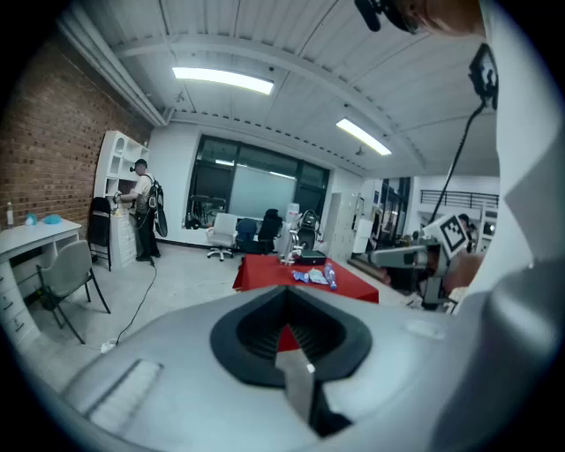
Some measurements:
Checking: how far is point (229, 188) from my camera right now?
294.2 centimetres.
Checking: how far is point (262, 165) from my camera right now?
319.5 centimetres.
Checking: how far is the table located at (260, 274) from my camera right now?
74.2 centimetres.
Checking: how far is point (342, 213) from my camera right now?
326.3 centimetres.
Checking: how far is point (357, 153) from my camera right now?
224.4 centimetres.
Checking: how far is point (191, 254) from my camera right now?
221.6 centimetres.
